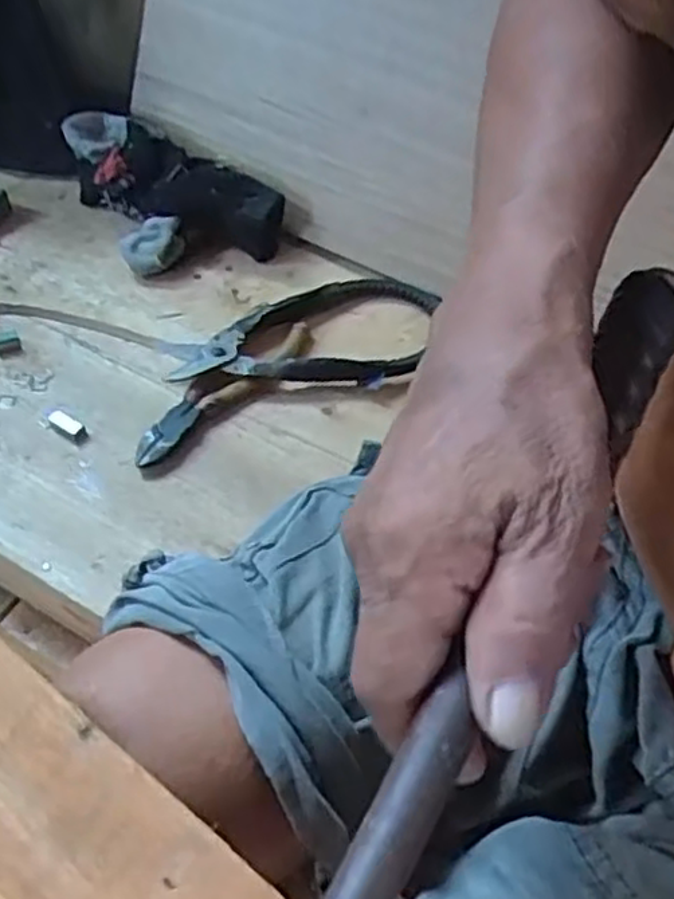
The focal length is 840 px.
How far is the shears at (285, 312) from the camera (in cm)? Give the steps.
Edge pixels: (186, 359), (420, 359)
Physical span across the line of sight ≈ 17.4 cm
Apparent span = 420 - 186 = 234 px
Distance from the camera = focal length * physical span / apparent span = 840 * 17.4 / 234 = 62.5 cm
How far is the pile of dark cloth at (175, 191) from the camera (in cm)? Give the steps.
Edge pixels: (62, 133), (280, 240)
Physical span across the line of sight ≈ 19.5 cm
Apparent span = sqrt((280 - 62)^2 + (240 - 133)^2) = 243 px
Distance from the camera = focal length * physical span / apparent span = 840 * 19.5 / 243 = 67.4 cm
